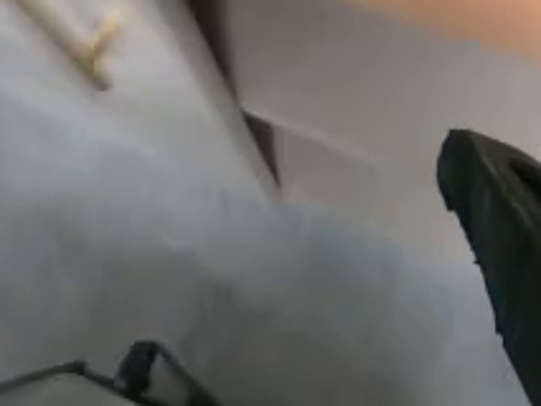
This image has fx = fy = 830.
Input: Need the closer of the spot at pixel (427,79) and the spot at pixel (34,313) to the camera.
Output: The spot at pixel (427,79)
Input: Quick one: depth of the spot at pixel (52,343)?
Output: ~1046mm
Input: Depth to the spot at pixel (255,16), please.
Output: ~622mm
Input: From where this photo was taken, how far away is the spot at pixel (318,257)?
Output: ~1017mm
